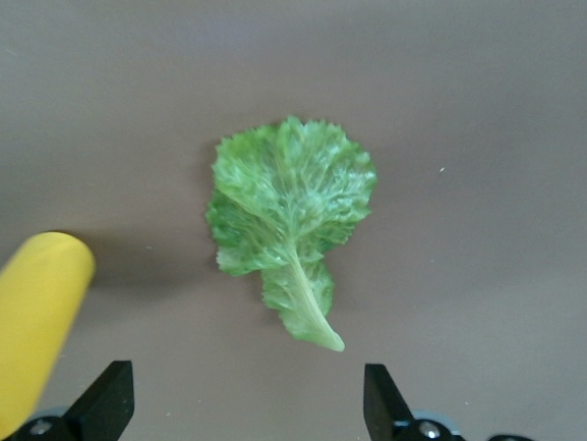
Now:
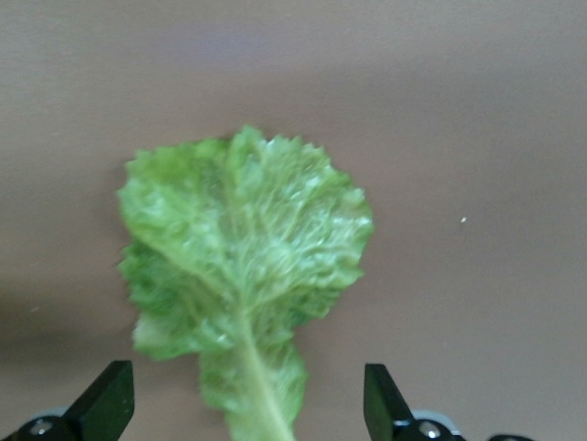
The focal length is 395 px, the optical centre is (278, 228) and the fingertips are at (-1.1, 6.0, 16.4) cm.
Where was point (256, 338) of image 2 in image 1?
[300, 258]
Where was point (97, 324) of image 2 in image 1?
[190, 255]
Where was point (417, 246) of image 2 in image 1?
[409, 190]
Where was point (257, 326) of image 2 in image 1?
[300, 250]
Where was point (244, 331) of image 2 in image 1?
[292, 253]
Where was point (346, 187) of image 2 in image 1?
[357, 152]
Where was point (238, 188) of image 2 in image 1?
[286, 158]
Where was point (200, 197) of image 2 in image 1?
[259, 164]
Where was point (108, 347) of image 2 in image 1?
[198, 271]
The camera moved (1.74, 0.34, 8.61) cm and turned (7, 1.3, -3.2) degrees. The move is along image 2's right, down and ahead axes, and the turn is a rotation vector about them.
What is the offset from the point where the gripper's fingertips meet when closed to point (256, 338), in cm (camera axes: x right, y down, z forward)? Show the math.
Match in image 1: (300, 258)
Lens distortion: small
Corrected for the turn = (300, 258) rotated by (-7, -1.3, 3.2) degrees = (288, 308)
Disparity in x = 288 - 256 = 32 px
Pixels from centre = 288 - 278 = 10 px
Depth = (focal length × move right - pixels from centre × move ahead) / disparity = (395 × 1.74 - 10 × 8.61) / 32 = (687.3 - 86.1) / 32 = 601.2 / 32 = 18.8 cm
Right of the camera = (x - centre x) × depth / focal length = (256 - 278) × 18.8 / 395 = -1.0 cm
Down from the camera = (y - centre y) × depth / focal length = (338 - 228) × 18.8 / 395 = 5.2 cm
From the fingertips = (right, down, depth) - fingertips = (-1.0, 5.2, 18.8) - (-1.1, 6.0, 16.4) = (0.1, -0.8, 2.4) cm
Would closing now pinch that exact spot? no
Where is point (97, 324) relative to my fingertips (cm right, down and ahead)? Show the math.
Match in image 1: (190, 255)
Lens distortion: small
Corrected for the turn = (190, 255) rotated by (-7, -1.3, 3.2) degrees = (176, 299)
Disparity in x = 176 - 97 = 79 px
Pixels from centre = 176 - 278 = -102 px
Depth = (focal length × move right - pixels from centre × move ahead) / disparity = (395 × 1.74 - (-102) × 8.61) / 79 = (687.3 - (-878.22)) / 79 = 1565.52 / 79 = 19.8 cm
Right of the camera = (x - centre x) × depth / focal length = (97 - 278) × 19.8 / 395 = -9.1 cm
Down from the camera = (y - centre y) × depth / focal length = (324 - 228) × 19.8 / 395 = 4.8 cm
From the fingertips = (right, down, depth) - fingertips = (-9.1, 4.8, 19.8) - (-1.1, 6.0, 16.4) = (-8.0, -1.2, 3.4) cm
Would closing now pinch that exact spot? no
